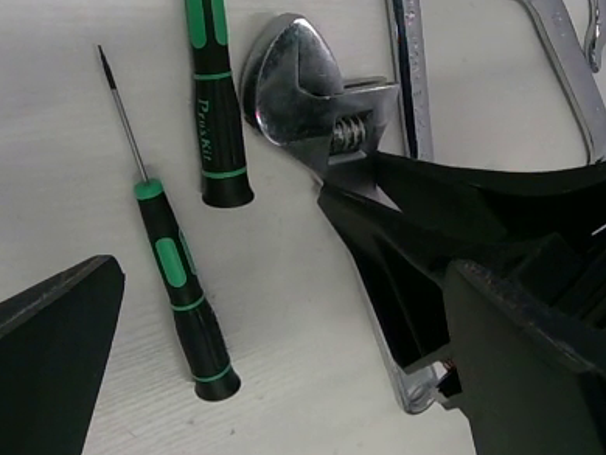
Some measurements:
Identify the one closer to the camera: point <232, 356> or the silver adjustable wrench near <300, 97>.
The silver adjustable wrench near <300, 97>.

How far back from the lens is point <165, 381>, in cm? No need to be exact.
25 cm or so.

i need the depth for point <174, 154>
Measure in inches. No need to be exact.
Depth: 9 in.

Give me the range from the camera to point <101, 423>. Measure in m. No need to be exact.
Around 0.24 m.

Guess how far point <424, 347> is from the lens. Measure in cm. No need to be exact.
22 cm from the camera.

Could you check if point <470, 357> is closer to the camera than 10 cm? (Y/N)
N

